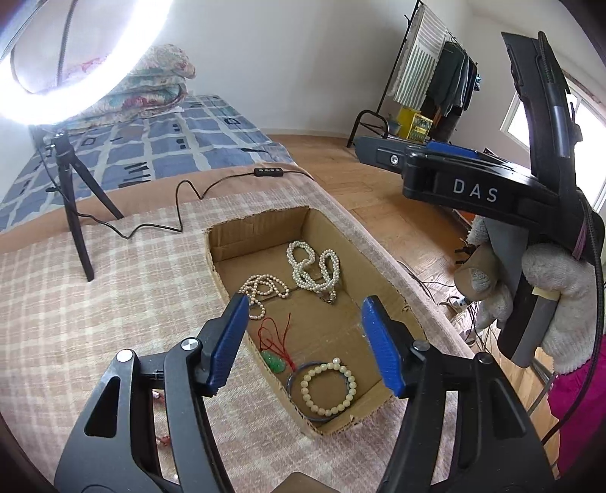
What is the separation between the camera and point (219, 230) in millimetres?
276

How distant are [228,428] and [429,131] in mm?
2593

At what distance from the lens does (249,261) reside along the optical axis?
0.318m

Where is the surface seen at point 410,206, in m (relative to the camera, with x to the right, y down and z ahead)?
(0.668, -0.202, 1.349)

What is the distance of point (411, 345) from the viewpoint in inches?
2.99

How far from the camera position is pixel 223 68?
110.5cm

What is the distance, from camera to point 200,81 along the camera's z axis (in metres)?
1.095

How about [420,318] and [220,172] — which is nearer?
[420,318]

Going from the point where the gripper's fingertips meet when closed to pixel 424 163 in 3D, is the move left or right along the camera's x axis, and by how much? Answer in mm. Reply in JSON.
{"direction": "right", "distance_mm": 48}

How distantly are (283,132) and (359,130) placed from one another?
2.435 feet

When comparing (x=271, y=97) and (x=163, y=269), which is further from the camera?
(x=271, y=97)

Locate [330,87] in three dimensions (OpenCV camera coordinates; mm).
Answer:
(218, -1218, 1582)

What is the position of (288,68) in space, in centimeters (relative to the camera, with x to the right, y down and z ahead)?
(-10.9, -119.1, 131.4)

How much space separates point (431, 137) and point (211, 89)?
2.084 metres

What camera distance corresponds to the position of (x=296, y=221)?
34.9cm

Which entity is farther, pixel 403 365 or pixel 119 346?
pixel 119 346

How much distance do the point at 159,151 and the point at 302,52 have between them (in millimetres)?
1346

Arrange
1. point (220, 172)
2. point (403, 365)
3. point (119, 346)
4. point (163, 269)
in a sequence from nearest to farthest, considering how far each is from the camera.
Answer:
point (403, 365)
point (119, 346)
point (163, 269)
point (220, 172)

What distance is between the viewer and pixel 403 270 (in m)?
0.385

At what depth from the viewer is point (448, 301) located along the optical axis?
2.695 feet

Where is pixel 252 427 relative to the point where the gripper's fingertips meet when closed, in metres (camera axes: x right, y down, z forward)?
(-0.050, 0.149, 0.038)

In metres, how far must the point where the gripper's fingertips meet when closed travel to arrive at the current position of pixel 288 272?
0.190

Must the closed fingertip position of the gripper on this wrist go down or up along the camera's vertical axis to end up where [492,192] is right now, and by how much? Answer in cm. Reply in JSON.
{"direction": "up", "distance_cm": 5.5}

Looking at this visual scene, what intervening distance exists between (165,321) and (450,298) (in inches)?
39.93

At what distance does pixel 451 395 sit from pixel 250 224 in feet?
1.230

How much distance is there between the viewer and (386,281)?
27.4 centimetres

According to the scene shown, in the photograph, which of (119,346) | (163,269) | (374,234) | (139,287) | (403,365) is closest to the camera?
(403,365)
